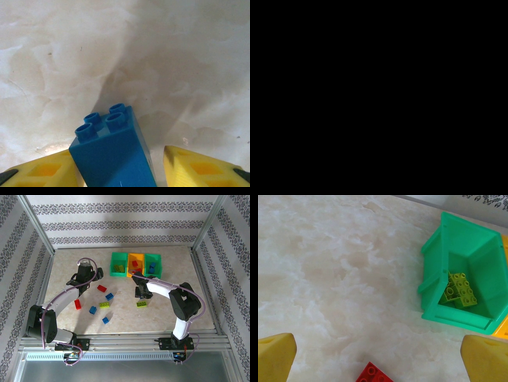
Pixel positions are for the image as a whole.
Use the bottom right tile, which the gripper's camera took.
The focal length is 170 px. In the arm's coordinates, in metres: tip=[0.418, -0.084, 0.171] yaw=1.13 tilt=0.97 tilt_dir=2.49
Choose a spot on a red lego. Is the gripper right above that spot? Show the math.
Red lego: pixel (374, 374)
Where the gripper would land: (345, 358)
Gap right in the image ≈ 0.035 m
Gap up in the image ≈ -0.019 m
Image right, in the arm's axes = (cos(yaw), sin(yaw)) = (cos(1.13), sin(1.13)) = (0.427, 0.904)
Image up, in the arm's axes = (-sin(yaw), cos(yaw)) = (-0.904, 0.427)
Move = gap right * image right + gap up * image up = 0.035 * (0.427, 0.904) + (-0.019) * (-0.904, 0.427) = (0.032, 0.024) m
New position = tip + move = (0.418, -0.084) + (0.032, 0.024) = (0.450, -0.060) m
Distance to move = sqrt(0.032^2 + 0.024^2) = 0.040 m
Lined up (within 0.02 m)? 0.040 >= 0.02, so no
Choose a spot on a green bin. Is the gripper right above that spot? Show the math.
Green bin: pixel (435, 272)
Where the gripper would land: (345, 358)
Gap right in the image ≈ 0.121 m
Gap up in the image ≈ 0.122 m
Image right, in the arm's axes = (cos(yaw), sin(yaw)) = (cos(1.13), sin(1.13)) = (0.427, 0.904)
Image up, in the arm's axes = (-sin(yaw), cos(yaw)) = (-0.904, 0.427)
Move = gap right * image right + gap up * image up = 0.121 * (0.427, 0.904) + 0.122 * (-0.904, 0.427) = (-0.059, 0.161) m
New position = tip + move = (0.418, -0.084) + (-0.059, 0.161) = (0.359, 0.077) m
Distance to move = sqrt((-0.059)^2 + 0.161^2) = 0.171 m
Lined up (within 0.02 m)? 0.171 >= 0.02, so no
